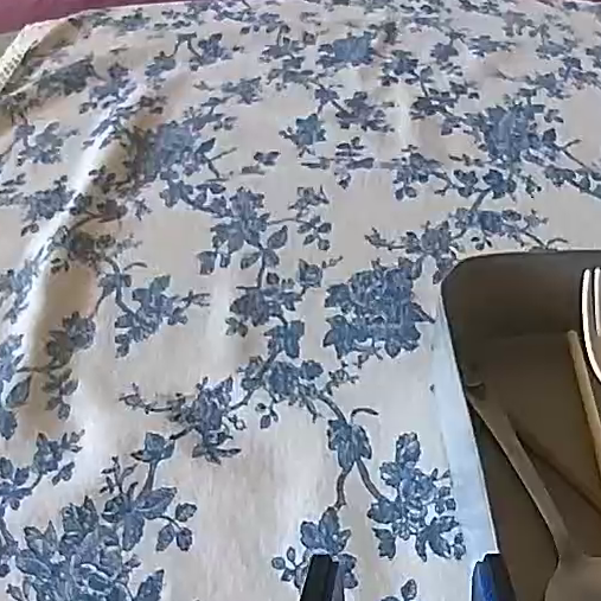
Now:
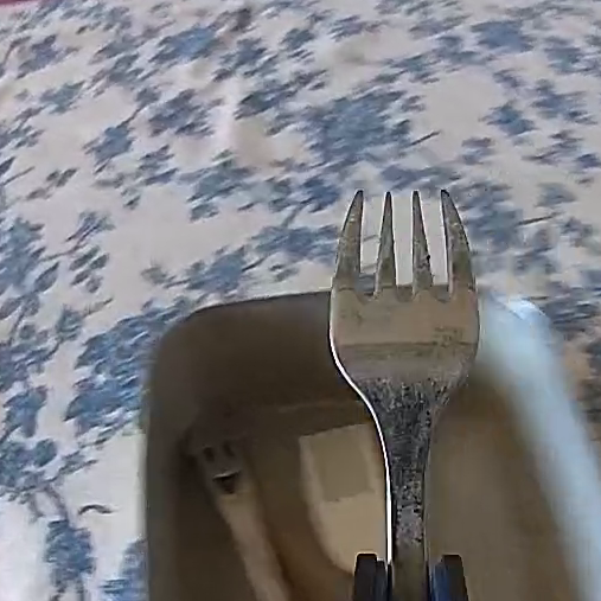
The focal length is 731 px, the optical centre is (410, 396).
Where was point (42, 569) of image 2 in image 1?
[328, 455]
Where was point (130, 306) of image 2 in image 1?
[361, 262]
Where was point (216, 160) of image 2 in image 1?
[405, 152]
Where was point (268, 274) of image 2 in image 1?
[470, 244]
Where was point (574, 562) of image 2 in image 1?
out of view
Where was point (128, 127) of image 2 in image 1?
[318, 119]
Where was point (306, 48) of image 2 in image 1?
[454, 61]
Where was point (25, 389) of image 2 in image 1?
[282, 322]
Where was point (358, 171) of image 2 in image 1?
[524, 168]
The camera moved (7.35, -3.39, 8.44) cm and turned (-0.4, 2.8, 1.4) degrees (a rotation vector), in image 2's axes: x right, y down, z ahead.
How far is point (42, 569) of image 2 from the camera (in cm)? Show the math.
Same point in image 1: (328, 455)
Lens distortion: too large to triangulate
Depth ≈ 21.6 cm
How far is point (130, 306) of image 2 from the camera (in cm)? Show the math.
Same point in image 1: (361, 262)
Lens distortion: too large to triangulate
Depth ≈ 29.4 cm
